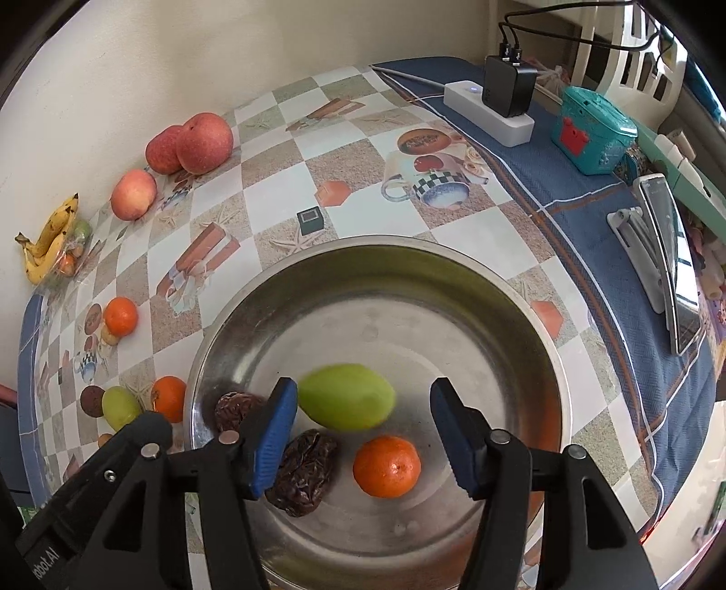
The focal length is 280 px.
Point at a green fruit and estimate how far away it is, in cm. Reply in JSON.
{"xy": [339, 396], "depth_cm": 13.8}
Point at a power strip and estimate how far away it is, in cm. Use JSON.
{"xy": [462, 97], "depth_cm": 23.0}
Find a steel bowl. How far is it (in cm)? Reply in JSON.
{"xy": [409, 308], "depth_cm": 17.8}
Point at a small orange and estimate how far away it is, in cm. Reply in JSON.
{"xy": [386, 465], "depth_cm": 12.4}
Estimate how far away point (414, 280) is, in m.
0.174
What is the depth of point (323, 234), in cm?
21.0
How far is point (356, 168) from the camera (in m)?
0.223
